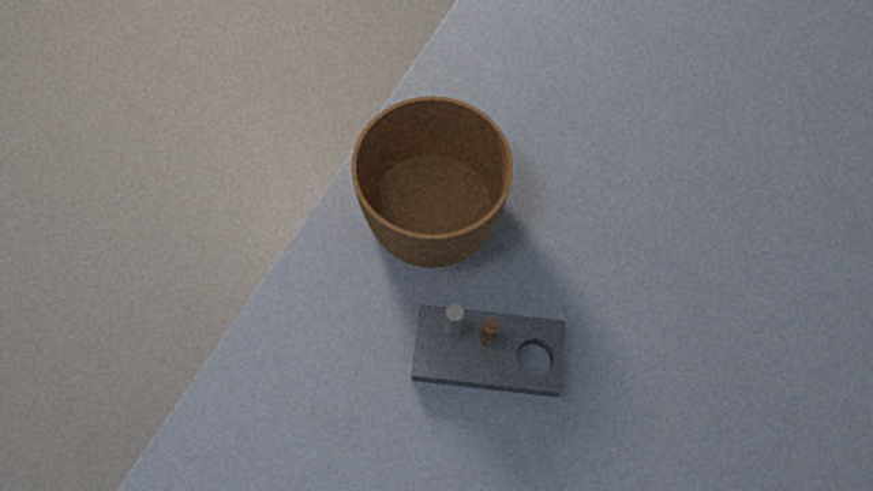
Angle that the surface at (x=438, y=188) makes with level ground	0°
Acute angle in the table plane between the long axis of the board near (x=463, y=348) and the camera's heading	86°
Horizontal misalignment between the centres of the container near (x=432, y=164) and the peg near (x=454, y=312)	12cm
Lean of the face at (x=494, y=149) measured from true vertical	4°
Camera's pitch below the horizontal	67°
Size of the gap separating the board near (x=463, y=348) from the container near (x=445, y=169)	4cm
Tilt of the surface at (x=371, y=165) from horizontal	84°
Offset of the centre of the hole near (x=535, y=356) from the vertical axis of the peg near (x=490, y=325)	4cm
